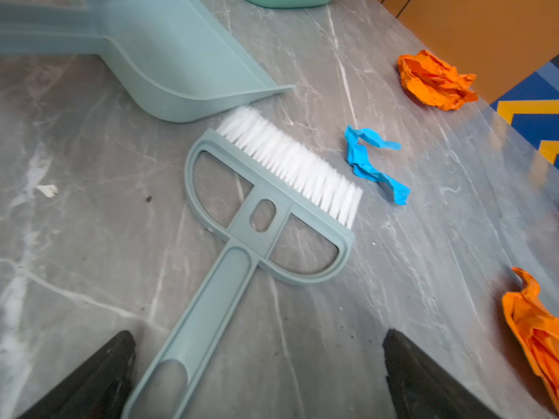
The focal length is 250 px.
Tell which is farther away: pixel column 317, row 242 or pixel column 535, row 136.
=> Pixel column 535, row 136.
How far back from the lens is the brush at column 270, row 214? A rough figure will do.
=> Roughly 151 mm.
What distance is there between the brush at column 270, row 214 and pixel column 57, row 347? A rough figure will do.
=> Roughly 107 mm.
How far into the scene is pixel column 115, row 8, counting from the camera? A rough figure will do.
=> Roughly 166 mm.
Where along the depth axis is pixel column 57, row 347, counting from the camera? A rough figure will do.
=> Roughly 88 mm.
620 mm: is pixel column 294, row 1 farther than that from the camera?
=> Nope.
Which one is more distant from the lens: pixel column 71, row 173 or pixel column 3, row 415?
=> Pixel column 71, row 173.
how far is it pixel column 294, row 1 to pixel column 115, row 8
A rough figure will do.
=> Roughly 180 mm.
